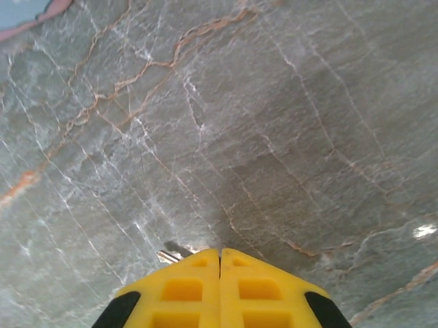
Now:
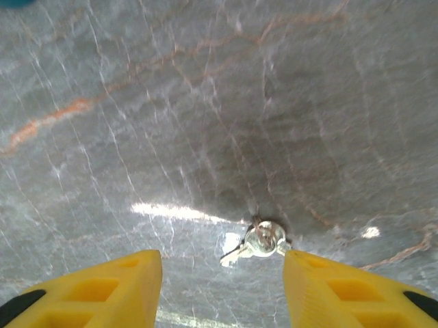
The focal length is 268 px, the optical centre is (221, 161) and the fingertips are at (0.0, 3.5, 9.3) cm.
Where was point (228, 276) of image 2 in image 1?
out of view
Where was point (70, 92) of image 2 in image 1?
[17, 167]
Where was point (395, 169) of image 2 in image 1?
[374, 170]
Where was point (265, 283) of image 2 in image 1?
out of view
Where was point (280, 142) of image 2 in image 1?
[229, 170]
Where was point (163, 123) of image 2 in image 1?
[106, 177]
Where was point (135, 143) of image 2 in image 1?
[86, 205]
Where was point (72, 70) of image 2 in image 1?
[13, 145]
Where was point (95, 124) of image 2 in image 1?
[46, 193]
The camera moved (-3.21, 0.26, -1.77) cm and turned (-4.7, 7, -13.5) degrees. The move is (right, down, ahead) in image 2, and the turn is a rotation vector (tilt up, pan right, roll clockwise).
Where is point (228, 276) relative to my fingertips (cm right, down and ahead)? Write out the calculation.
Same point in image 1: out of view, so can't triangulate
Depth by eye ~ 12.7 cm
Right of the camera = (x - centre x) * depth / focal length = (228 - 221) * 12.7 / 268 = 0.3 cm
Down from the camera = (y - centre y) * depth / focal length = (276 - 161) * 12.7 / 268 = 5.4 cm
Offset = (right, down, depth) - fingertips = (0.3, 5.4, 12.7) - (0.0, 3.5, 9.3) = (0.3, 1.9, 3.4) cm
Would closing now pinch that exact spot? no
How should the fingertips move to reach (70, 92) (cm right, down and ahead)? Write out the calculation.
Same point in image 1: (17, 167)
Lens distortion: small
With the camera's turn undone = (17, 167) rotated by (4.7, -7, 13.5) degrees = (-35, 87)
Shift in x = -35 - 70 = -105 px
Pixels from centre = -35 - 221 = -256 px
Depth = (focal length * move right - pixels from centre * move ahead) / shift = (268 * (-3.21) - (-256) * (-1.77)) / (-105) = (-860.28 - 453.12) / (-105) = -1313.4 / (-105) = 12.5 cm
Right of the camera = (x - centre x) * depth / focal length = (70 - 221) * 12.5 / 268 = -7.0 cm
Down from the camera = (y - centre y) * depth / focal length = (92 - 161) * 12.5 / 268 = -3.2 cm
Offset = (right, down, depth) - fingertips = (-7.0, -3.2, 12.5) - (0.0, 3.5, 9.3) = (-7.0, -6.7, 3.2) cm
Would closing now pinch that exact spot? no
